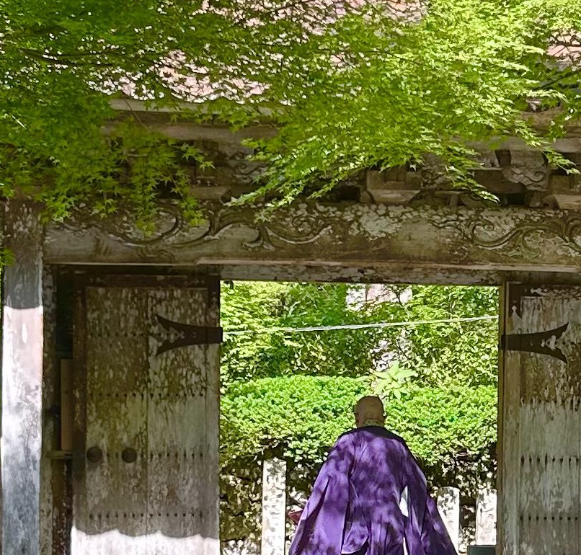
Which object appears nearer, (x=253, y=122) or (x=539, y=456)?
(x=253, y=122)

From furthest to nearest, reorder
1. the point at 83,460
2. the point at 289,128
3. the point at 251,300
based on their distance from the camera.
the point at 251,300 → the point at 83,460 → the point at 289,128

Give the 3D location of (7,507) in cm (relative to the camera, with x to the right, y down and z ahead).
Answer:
(-160, 131, 835)

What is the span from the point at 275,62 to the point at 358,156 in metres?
1.87

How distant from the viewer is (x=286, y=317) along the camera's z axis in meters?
16.9

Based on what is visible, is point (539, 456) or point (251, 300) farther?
point (251, 300)

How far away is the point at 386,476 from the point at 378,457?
13 centimetres

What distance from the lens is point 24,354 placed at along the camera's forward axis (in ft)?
27.7

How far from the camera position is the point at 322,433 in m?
14.7

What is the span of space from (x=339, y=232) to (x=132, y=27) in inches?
179

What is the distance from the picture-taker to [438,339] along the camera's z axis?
54.4 feet

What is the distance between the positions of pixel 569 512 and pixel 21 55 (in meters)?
6.84

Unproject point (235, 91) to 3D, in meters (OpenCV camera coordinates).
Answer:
(-0.20, -0.66, 5.22)

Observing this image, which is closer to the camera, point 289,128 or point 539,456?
point 289,128

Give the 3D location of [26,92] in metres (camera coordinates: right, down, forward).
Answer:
(-0.84, -0.59, 4.66)

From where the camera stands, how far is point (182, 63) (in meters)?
5.33

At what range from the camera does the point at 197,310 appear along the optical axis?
10.1 m

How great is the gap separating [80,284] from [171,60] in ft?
15.9

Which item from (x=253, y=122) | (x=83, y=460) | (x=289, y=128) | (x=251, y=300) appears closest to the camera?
(x=289, y=128)

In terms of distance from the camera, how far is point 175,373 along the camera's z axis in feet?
32.9

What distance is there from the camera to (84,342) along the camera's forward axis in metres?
9.99

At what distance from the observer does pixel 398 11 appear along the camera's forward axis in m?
7.26

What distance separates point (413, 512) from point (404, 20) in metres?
3.94
